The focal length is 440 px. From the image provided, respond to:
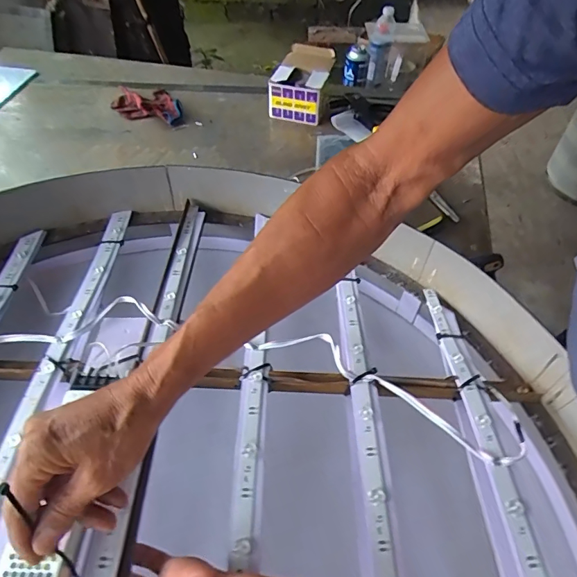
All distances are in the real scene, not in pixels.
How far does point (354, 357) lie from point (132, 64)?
1027 mm

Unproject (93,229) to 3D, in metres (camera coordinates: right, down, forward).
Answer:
(-0.291, -0.087, 0.648)

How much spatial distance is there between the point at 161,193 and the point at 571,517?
606mm

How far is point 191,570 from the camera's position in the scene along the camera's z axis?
315 mm

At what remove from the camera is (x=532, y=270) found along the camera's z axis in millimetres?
1732

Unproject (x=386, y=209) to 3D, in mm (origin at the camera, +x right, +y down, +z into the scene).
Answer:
(79, -64, 350)

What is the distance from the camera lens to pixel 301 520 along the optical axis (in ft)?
1.714

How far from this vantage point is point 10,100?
1008mm

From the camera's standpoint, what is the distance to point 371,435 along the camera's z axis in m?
0.408

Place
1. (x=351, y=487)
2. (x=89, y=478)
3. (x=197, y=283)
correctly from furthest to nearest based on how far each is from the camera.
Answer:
(x=197, y=283) → (x=351, y=487) → (x=89, y=478)

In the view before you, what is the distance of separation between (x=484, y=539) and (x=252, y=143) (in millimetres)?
807

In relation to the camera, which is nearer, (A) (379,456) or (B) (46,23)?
(A) (379,456)

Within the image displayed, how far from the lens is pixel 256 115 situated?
994 millimetres

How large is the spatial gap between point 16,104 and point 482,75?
107.3cm

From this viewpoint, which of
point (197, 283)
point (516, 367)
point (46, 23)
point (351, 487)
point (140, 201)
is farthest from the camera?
point (46, 23)

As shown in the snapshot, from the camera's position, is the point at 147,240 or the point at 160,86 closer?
the point at 147,240

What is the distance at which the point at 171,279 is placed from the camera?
534 millimetres

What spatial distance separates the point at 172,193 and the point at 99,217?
0.116 metres

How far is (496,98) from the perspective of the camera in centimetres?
26.0

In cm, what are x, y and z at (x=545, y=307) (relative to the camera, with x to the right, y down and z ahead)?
(96.5, 7.2, 163.5)

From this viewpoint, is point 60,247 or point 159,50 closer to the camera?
point 60,247

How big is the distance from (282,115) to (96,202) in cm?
52.1

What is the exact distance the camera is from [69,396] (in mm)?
412
